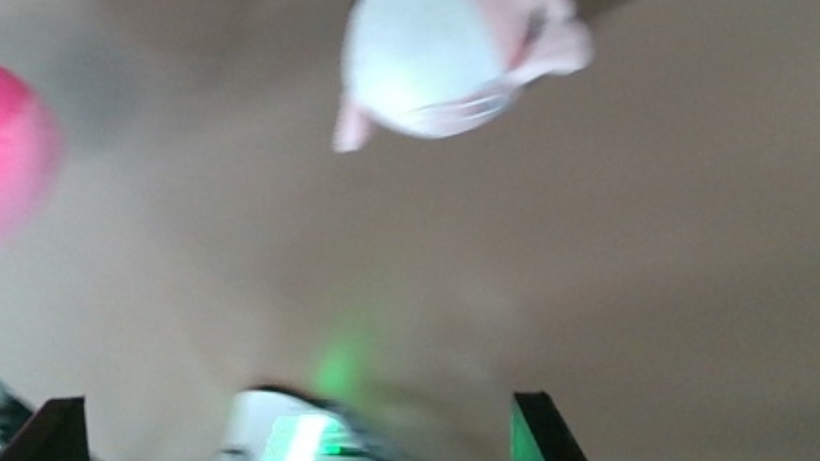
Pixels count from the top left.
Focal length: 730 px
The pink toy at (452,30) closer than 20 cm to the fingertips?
no

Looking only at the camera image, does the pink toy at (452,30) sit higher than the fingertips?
yes

